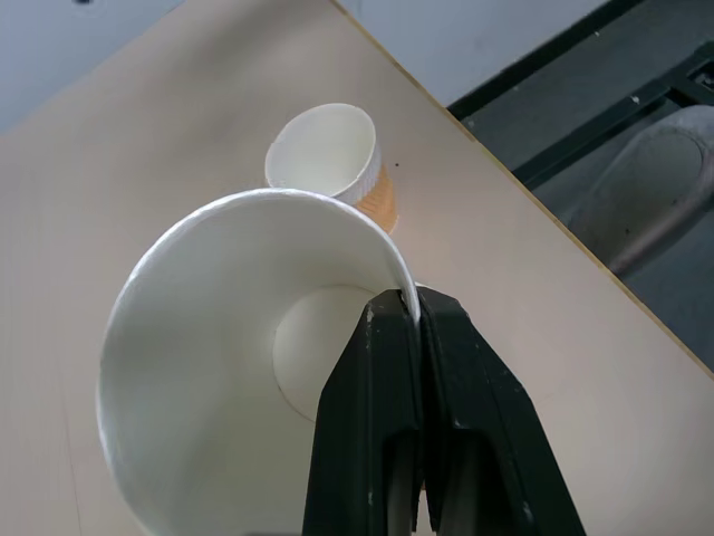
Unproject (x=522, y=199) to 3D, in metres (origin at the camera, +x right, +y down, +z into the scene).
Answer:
(0.109, -0.047, 0.292)

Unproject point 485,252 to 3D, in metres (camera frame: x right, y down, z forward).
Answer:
(0.083, -0.011, 0.287)

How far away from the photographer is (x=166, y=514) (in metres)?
0.08

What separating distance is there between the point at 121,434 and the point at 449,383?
0.07m

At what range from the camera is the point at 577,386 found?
9.60 inches

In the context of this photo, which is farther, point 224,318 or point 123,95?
point 123,95

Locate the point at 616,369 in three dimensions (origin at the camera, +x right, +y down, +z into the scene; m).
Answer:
(0.143, 0.055, 0.241)

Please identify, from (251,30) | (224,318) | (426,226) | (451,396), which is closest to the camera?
(451,396)

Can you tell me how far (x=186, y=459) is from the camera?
0.10m

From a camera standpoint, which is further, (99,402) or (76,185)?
(76,185)

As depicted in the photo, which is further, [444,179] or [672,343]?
[444,179]

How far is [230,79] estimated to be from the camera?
434mm

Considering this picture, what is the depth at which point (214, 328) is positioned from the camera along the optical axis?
125mm

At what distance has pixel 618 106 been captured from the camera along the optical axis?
1.00 m

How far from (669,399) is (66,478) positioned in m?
0.41

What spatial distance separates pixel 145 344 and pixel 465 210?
244 millimetres

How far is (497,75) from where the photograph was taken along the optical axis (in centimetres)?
107.6

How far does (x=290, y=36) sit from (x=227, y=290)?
38.6cm

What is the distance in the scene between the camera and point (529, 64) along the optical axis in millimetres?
1085

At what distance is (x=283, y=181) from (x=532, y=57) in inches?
41.13

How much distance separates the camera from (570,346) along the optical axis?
252 mm

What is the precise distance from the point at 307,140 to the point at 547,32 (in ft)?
3.38

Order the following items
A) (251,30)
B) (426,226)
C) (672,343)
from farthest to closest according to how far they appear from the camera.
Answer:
(251,30) → (426,226) → (672,343)
